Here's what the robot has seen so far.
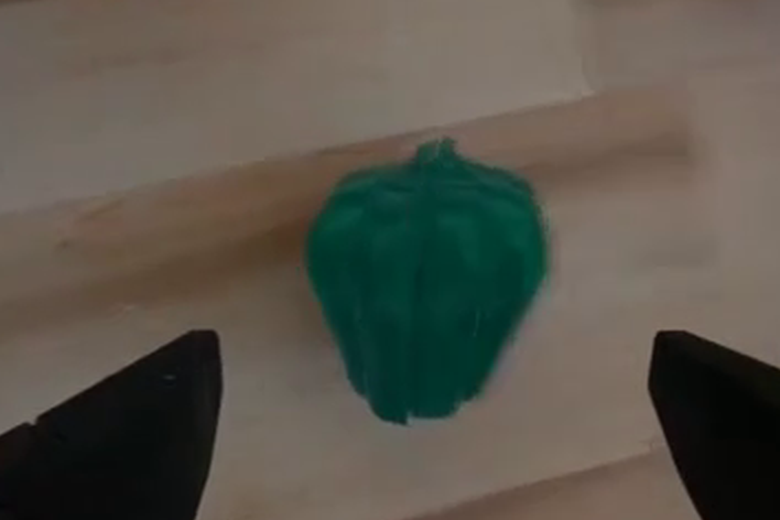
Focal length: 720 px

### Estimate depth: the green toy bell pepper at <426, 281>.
From the viewpoint of this photo, the green toy bell pepper at <426, 281> is 13.2 cm away.

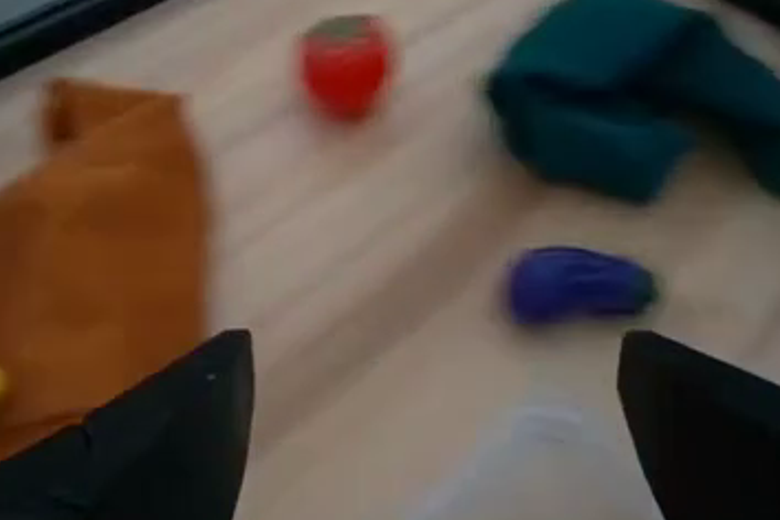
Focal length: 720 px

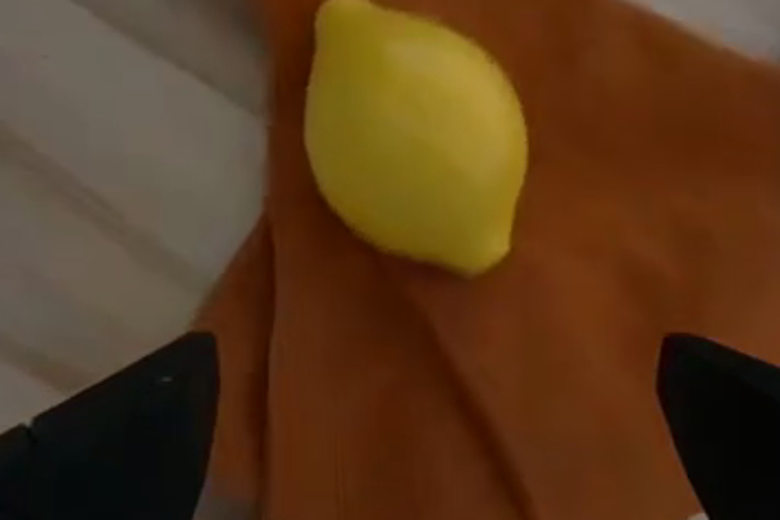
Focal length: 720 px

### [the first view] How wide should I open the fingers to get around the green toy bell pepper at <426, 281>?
The width across the green toy bell pepper at <426, 281> works out to 4.6 cm.

